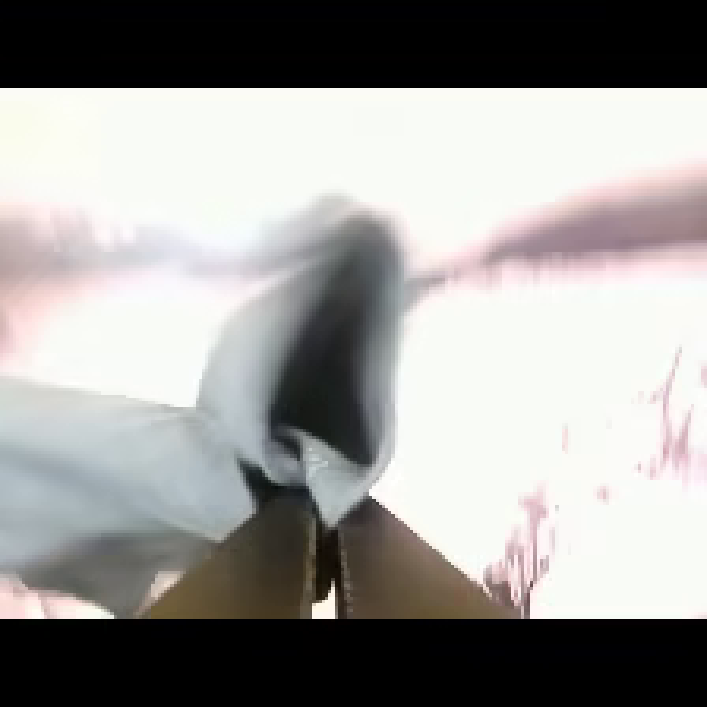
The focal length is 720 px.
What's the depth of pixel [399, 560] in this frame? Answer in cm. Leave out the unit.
15.8
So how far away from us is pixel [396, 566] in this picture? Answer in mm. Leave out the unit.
157
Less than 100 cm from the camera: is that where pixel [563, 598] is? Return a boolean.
true
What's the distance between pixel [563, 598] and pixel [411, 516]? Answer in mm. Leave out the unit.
140
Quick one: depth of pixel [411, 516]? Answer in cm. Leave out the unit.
64.3
